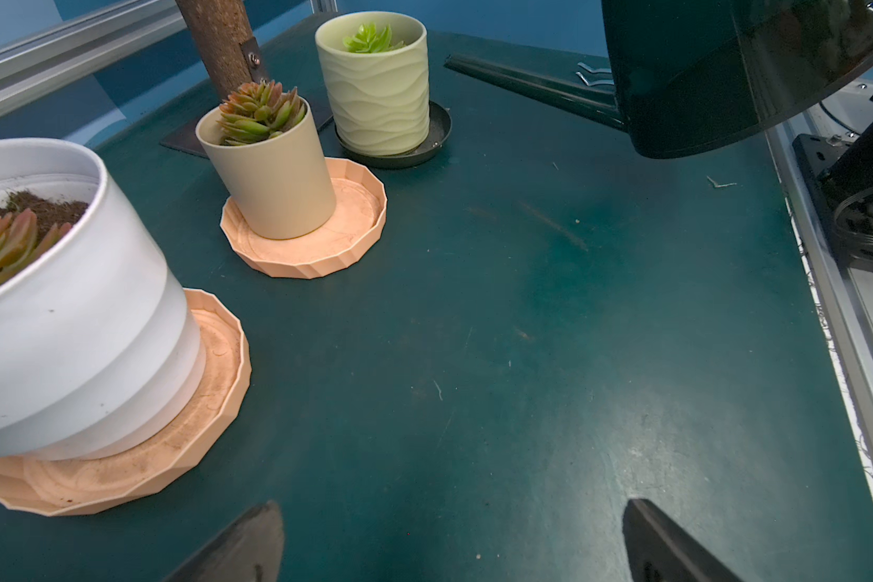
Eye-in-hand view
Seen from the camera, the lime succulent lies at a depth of 13.9 in.
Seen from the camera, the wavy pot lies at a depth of 13.1 in.
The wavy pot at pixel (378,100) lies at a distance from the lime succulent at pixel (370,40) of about 2.8 in.
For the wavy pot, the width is 4.0 in.
